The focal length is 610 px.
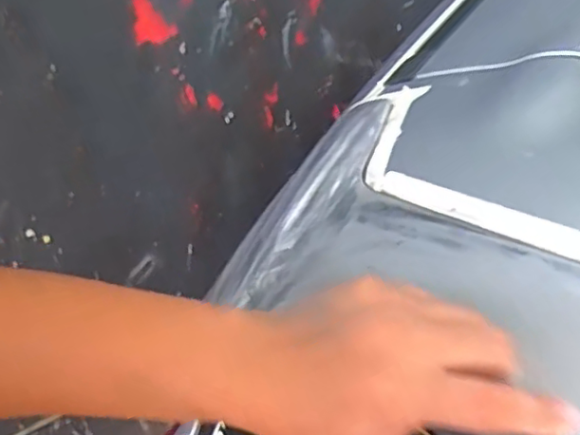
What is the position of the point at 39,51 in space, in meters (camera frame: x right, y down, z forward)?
(-0.371, -0.246, 1.019)

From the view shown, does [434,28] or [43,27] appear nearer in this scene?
[434,28]

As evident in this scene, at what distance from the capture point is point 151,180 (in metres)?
1.268

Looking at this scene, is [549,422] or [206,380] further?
[206,380]

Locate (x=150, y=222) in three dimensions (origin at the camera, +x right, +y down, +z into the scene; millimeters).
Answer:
(-271, 15, 1280)

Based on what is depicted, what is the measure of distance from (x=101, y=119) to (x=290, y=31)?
46.8 cm

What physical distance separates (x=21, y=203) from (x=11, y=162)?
0.279 ft

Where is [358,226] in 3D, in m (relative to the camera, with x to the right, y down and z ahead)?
(0.053, 0.007, 0.462)

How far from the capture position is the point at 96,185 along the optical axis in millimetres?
1153

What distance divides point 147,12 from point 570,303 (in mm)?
970

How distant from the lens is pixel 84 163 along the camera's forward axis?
3.651 feet

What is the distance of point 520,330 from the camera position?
0.326m

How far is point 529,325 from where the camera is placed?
32.6 centimetres

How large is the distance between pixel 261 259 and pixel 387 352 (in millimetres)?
217

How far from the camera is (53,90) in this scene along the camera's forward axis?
1.065m

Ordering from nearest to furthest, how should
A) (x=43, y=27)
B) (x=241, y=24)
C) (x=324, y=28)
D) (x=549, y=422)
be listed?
(x=549, y=422) < (x=43, y=27) < (x=241, y=24) < (x=324, y=28)

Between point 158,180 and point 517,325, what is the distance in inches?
40.68

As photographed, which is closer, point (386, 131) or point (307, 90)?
point (386, 131)

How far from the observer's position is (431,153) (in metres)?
0.470

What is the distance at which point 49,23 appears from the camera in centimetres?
101.9

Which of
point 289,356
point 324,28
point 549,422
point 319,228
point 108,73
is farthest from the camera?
point 324,28

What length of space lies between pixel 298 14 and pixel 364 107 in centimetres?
90.4

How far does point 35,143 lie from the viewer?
1.058 m
